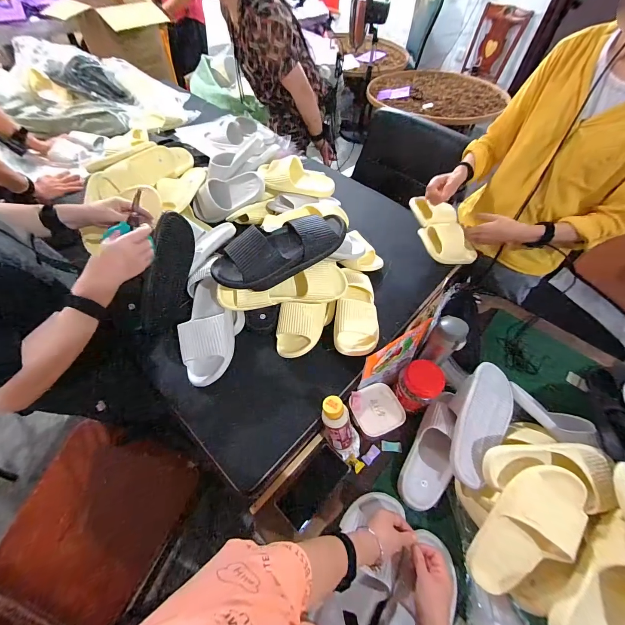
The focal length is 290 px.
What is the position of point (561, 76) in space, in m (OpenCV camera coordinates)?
(0.567, -0.537, 0.665)

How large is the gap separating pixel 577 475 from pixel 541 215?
616 mm

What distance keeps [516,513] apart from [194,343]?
2.236ft

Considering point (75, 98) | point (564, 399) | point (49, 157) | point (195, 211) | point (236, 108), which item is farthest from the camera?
point (236, 108)

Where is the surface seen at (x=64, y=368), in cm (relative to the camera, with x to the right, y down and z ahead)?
(-41.6, 9.4, 49.0)

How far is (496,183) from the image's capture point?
2.761 ft

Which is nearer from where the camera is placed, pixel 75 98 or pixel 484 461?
pixel 484 461

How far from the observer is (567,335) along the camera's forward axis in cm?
87.5

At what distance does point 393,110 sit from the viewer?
3.933 feet

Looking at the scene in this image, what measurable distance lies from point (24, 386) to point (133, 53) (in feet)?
8.142

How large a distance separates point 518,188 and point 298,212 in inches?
23.47

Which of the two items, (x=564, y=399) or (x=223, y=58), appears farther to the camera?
(x=223, y=58)

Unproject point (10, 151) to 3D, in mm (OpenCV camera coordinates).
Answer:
(-1145, -610, 1105)

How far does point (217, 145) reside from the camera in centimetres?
119.3

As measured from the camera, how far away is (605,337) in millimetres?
1227

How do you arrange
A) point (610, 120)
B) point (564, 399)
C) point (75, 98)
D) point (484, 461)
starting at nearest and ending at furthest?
point (484, 461) → point (610, 120) → point (564, 399) → point (75, 98)

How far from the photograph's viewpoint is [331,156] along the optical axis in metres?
1.534

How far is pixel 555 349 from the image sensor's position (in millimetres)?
868

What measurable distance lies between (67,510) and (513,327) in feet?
4.590

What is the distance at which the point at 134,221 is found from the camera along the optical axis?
1.764 ft

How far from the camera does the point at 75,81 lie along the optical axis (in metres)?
1.208

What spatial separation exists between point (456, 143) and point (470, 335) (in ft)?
2.543

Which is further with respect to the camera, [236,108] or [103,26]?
[103,26]
